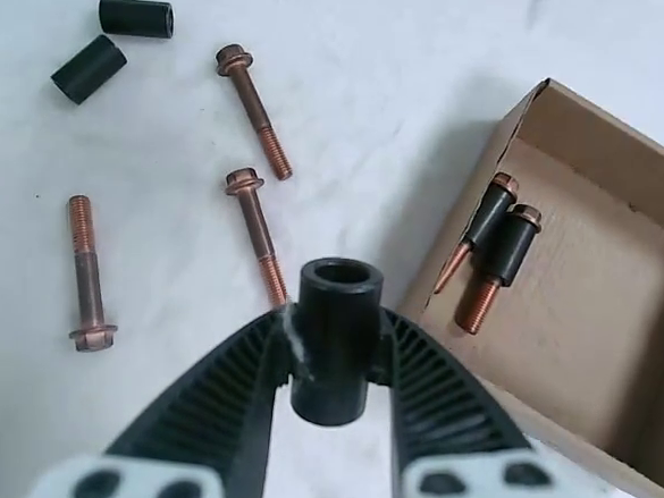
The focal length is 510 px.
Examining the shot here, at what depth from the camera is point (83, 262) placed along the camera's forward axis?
25.3 centimetres

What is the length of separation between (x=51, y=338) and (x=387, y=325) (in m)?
0.20

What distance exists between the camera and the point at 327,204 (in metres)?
0.28

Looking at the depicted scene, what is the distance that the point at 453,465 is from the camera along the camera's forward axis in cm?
7.7

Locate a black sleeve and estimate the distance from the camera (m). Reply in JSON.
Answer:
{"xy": [337, 365], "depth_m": 0.122}

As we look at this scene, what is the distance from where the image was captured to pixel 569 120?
270mm

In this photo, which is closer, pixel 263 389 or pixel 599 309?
pixel 263 389

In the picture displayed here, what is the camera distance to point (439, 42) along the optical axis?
1.001ft

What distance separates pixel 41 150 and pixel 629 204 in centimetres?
33.0

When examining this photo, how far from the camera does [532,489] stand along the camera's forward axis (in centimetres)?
7.3

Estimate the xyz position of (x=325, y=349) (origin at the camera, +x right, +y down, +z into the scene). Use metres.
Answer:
(-0.002, 0.024, 0.121)

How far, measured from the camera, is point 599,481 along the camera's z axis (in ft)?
0.91

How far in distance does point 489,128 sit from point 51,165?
0.24 m

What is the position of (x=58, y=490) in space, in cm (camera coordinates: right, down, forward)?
(-3.8, 3.4, 7.3)

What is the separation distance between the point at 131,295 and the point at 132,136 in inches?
3.26

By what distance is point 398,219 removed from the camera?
0.29 meters

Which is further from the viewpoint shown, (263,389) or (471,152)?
(471,152)

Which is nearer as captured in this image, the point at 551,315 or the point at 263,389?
the point at 263,389
